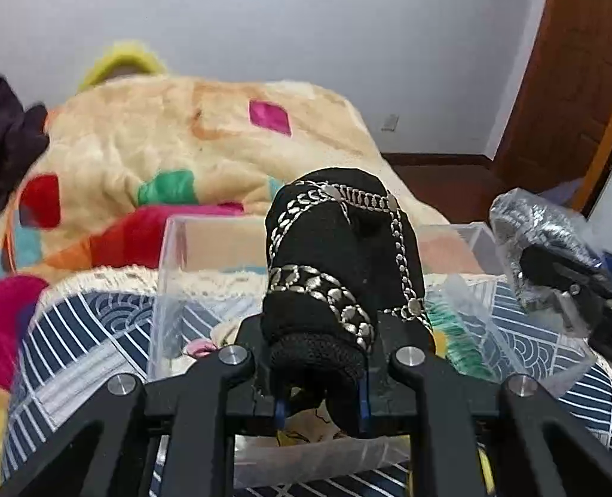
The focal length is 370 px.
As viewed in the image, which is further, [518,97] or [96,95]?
[518,97]

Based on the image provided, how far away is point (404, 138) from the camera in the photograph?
1.879 meters

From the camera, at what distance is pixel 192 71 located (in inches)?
50.29

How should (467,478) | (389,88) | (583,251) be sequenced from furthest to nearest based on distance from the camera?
(389,88), (583,251), (467,478)

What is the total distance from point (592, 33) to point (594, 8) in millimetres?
149

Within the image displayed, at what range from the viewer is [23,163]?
46.4cm

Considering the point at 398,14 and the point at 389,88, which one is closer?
the point at 398,14

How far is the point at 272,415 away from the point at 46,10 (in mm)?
1520

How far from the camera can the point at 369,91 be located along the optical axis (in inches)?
63.45

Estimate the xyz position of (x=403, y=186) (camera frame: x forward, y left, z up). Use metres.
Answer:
(0.675, -0.184, 0.115)

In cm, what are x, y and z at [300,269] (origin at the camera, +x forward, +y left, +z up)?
(9.0, 0.1, -0.5)

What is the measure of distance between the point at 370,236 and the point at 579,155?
202.4 centimetres

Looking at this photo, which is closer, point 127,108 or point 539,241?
point 539,241

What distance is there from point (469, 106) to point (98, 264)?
2087mm

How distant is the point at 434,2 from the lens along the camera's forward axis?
54.14 inches

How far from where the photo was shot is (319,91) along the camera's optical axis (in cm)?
80.4

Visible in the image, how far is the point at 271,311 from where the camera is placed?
0.274 ft

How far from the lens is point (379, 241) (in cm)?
14.7

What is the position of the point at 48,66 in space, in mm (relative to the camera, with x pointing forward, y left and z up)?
(1026, 1008, 644)

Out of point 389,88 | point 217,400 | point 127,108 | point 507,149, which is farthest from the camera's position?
point 507,149

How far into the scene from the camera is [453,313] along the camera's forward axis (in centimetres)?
30.5

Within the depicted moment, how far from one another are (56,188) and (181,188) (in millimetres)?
206

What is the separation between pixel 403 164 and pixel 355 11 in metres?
0.906
